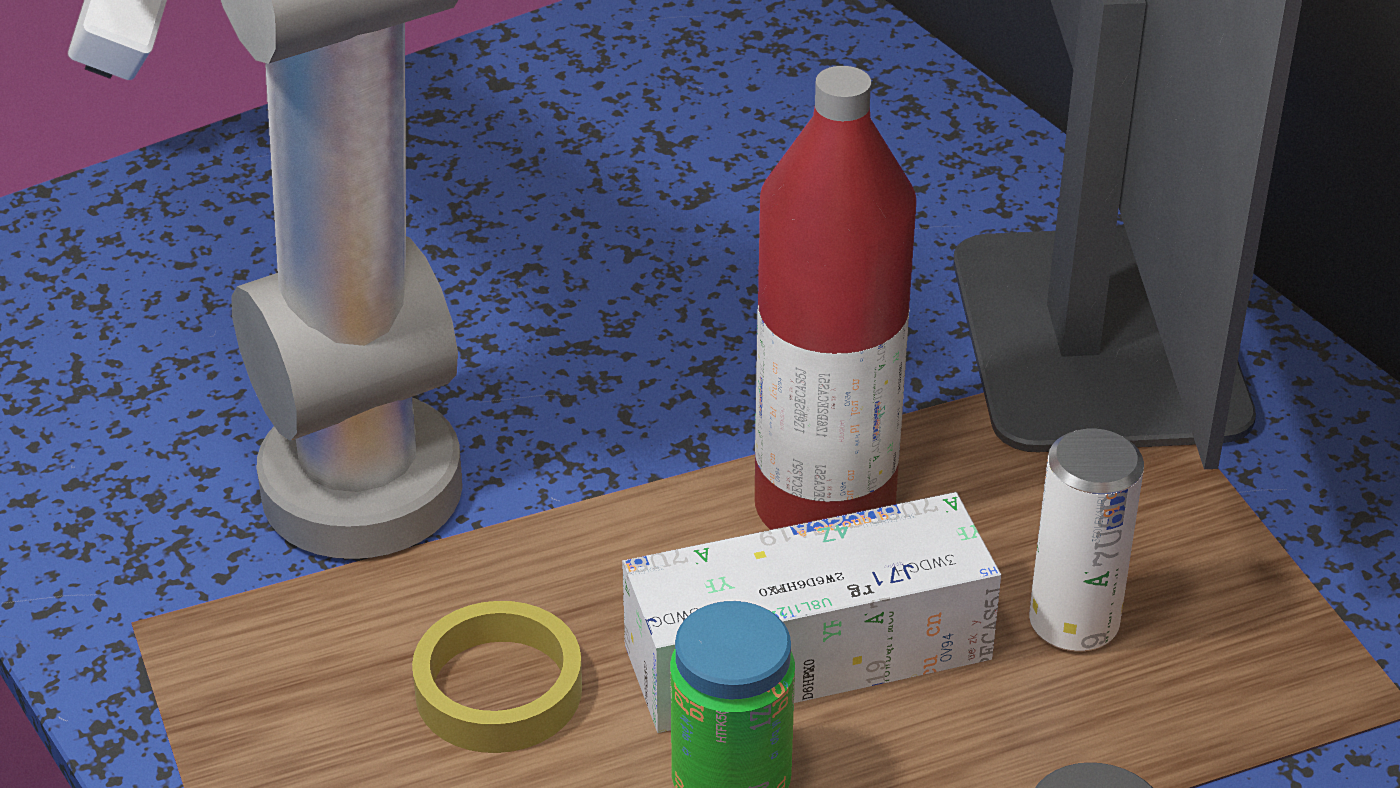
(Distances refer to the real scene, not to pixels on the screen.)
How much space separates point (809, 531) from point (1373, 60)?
0.48 m

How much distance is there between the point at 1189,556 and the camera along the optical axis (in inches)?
61.40

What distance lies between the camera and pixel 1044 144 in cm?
188.9

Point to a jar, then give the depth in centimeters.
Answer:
(732, 699), 134.2 centimeters

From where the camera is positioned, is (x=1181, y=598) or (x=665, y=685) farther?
(x=1181, y=598)

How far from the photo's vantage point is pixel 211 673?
1.49 m

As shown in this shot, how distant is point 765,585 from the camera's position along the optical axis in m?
1.44

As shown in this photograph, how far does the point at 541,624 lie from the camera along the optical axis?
58.42 inches

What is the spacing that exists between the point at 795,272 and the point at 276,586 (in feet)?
1.22

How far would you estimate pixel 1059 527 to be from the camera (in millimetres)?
1440

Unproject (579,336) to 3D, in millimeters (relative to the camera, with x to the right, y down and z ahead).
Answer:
(-81, -38, 1721)

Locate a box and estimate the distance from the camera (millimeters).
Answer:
(829, 597), 1434 millimeters

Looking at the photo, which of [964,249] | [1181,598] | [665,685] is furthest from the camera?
[964,249]

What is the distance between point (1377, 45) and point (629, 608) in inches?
23.16

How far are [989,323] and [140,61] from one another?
0.59 metres

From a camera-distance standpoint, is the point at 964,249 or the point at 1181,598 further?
the point at 964,249

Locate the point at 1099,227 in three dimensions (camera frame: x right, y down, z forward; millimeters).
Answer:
(252, -105, 1618)

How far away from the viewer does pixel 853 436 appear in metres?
1.51

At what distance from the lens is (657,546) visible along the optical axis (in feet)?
5.14
